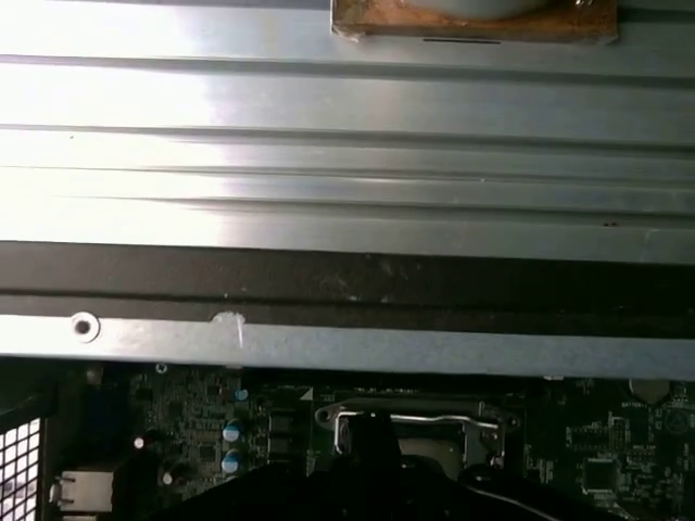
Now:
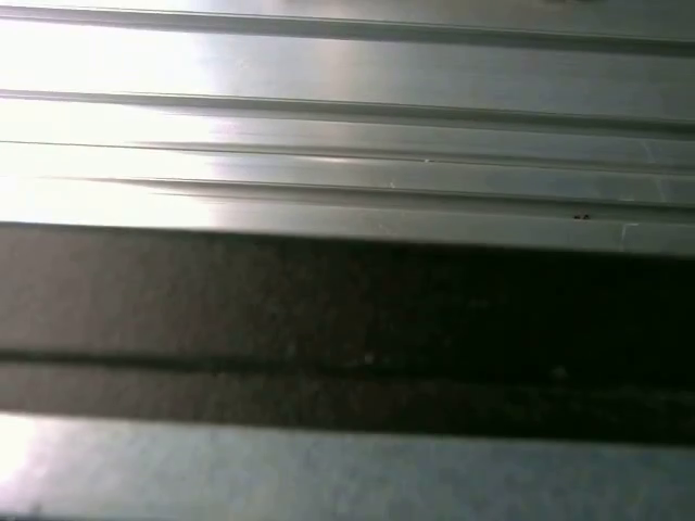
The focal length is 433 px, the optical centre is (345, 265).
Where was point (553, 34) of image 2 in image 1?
[585, 74]
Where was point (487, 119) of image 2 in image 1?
[532, 146]
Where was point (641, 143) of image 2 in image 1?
[659, 163]
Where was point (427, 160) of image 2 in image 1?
[483, 180]
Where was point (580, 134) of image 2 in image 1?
[609, 156]
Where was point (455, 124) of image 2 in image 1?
[506, 150]
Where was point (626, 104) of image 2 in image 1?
[646, 131]
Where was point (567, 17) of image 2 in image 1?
[597, 60]
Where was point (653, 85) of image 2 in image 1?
[668, 115]
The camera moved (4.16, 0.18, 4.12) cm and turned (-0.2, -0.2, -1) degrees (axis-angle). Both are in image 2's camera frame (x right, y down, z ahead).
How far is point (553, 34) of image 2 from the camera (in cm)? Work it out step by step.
Same point in image 1: (585, 74)
Lens distortion: small
Without the rotation = (585, 74) rotated by (0.2, 0.2, 1) degrees = (591, 76)
Shift in y = 76 - 34 = 42 px
Pixels from centre = 76 - 265 = -189 px
Depth = (focal length · move down - pixels from centre · move ahead) / shift = (433 · 0.18 - (-189) · 4.12) / 42 = (77.94 - (-778.68)) / 42 = 856.62 / 42 = 20.4 cm
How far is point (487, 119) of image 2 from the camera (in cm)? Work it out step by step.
Same point in image 1: (532, 146)
Lens distortion: small
Without the rotation = (532, 146) rotated by (0.2, 0.2, 1) degrees = (536, 147)
Shift in x = 536 - 487 = 49 px
Pixels from centre = 536 - 345 = 191 px
Depth = (focal length · move right - pixels from centre · move ahead) / shift = (433 · 4.16 - 191 · 4.12) / 49 = (1801.28 - 786.92) / 49 = 1014.36 / 49 = 20.7 cm
